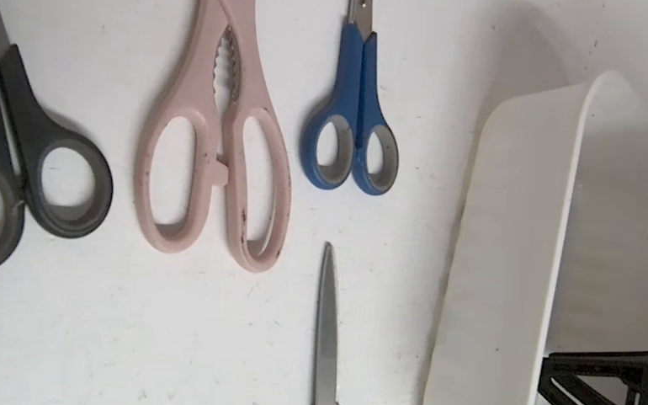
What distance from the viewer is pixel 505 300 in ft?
1.04

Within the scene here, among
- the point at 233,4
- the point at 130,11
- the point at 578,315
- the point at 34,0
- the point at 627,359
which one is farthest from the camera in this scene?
the point at 578,315

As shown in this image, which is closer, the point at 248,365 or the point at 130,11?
the point at 130,11

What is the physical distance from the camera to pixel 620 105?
1.241ft

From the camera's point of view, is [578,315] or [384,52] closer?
[384,52]

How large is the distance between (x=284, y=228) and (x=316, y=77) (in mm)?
73

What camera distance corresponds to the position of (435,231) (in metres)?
0.35

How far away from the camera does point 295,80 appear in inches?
10.56

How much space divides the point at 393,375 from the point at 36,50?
24.2cm

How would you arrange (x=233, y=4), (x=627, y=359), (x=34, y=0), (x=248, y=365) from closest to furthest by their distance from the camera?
(x=34, y=0) → (x=233, y=4) → (x=248, y=365) → (x=627, y=359)

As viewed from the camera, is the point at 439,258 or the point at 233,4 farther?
the point at 439,258

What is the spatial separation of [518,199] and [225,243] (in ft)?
0.56

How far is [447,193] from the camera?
1.175 feet

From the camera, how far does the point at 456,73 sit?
0.36 meters

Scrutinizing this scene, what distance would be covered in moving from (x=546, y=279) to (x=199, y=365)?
0.569 feet

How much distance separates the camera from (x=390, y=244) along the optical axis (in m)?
0.32

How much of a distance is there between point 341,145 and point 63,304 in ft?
0.50

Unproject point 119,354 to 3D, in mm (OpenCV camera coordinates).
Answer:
(-79, 54, 210)

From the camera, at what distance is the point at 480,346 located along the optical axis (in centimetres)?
31.8

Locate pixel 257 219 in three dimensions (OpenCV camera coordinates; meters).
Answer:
(-0.032, 0.007, 0.255)

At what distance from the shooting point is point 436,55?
1.132 ft

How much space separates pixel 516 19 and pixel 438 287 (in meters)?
0.18

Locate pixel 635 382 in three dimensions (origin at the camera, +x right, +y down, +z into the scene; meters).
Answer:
(0.164, 0.090, 0.348)
